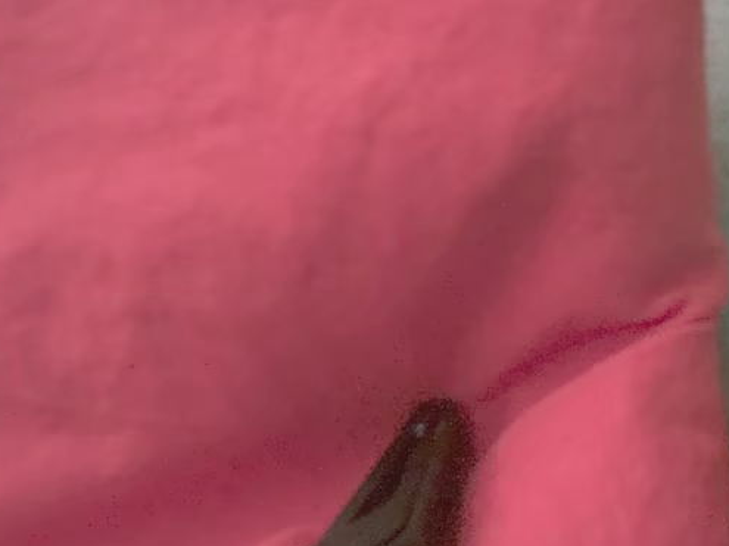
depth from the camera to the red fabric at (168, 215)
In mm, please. 97
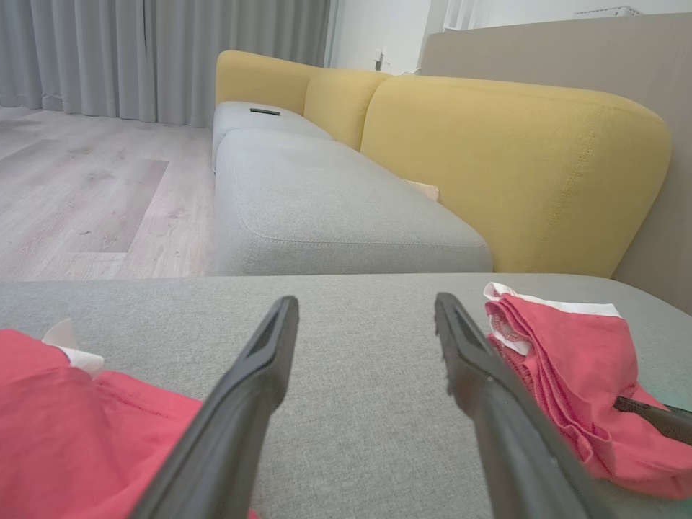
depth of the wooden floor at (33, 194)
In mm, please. 1395
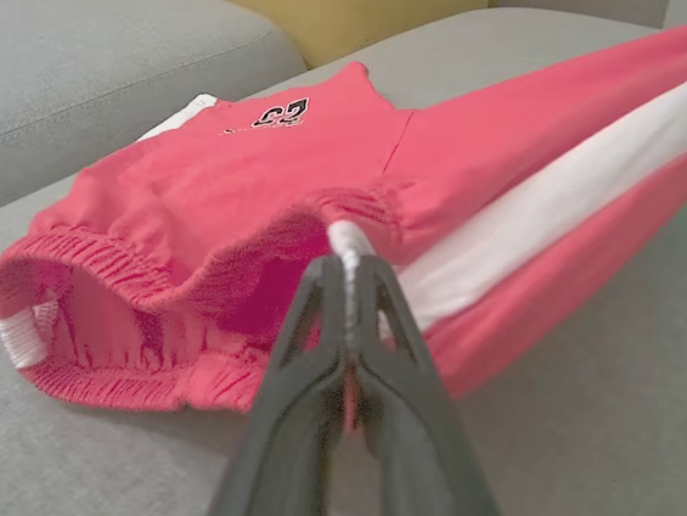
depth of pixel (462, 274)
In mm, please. 132
